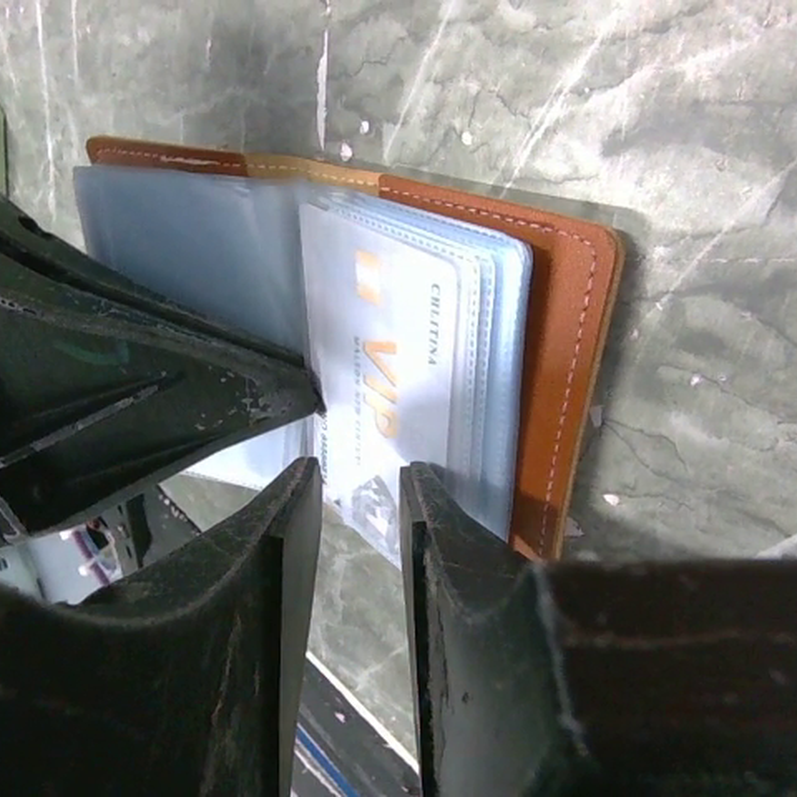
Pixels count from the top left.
Q: do i go right to grab the brown card holder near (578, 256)? (Y/N)
A: Y
Q: What is the depth value of the brown card holder? [cm]
A: 10.8
